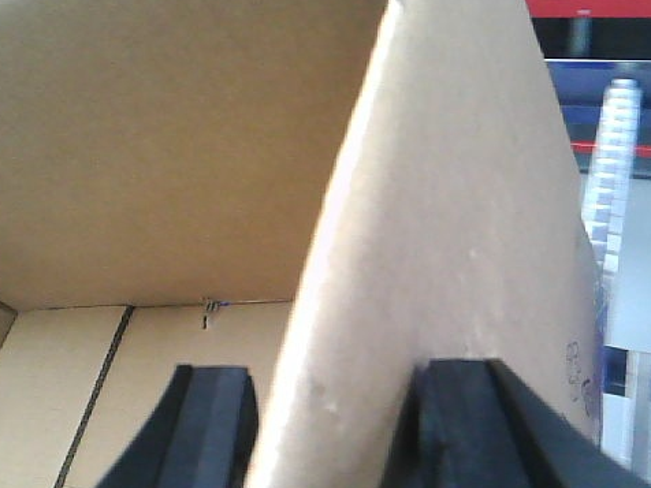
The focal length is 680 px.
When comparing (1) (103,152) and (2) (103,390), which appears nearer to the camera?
(1) (103,152)

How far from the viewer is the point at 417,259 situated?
4.52 inches

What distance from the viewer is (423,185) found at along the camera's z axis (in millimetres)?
120

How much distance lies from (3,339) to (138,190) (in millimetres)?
221

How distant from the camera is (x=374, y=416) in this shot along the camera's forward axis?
0.095 metres

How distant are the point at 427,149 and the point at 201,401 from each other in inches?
2.38

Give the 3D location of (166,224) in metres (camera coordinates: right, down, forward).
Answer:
(-0.079, -0.009, 0.329)

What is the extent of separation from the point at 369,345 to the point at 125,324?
1.176 feet

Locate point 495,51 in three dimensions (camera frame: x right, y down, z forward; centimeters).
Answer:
(4.5, -5.1, 17.4)

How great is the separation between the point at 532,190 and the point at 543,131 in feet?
0.103

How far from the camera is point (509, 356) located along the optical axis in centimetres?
15.6

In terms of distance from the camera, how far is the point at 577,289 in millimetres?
255

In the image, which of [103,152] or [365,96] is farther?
[103,152]

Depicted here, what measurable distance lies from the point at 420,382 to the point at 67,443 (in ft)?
1.101

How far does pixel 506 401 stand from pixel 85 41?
7.75 inches

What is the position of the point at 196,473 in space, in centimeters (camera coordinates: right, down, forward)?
(-1.6, 2.8, 8.2)

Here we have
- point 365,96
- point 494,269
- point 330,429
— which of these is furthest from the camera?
point 494,269

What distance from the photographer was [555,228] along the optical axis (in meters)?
0.220

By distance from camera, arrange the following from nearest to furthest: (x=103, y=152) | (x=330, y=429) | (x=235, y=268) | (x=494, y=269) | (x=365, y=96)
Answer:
(x=330, y=429), (x=365, y=96), (x=494, y=269), (x=103, y=152), (x=235, y=268)

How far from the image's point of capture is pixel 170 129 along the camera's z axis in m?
0.264

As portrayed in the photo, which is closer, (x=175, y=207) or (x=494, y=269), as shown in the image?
(x=494, y=269)

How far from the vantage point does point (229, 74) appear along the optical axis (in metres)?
0.233

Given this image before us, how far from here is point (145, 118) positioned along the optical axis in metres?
0.260
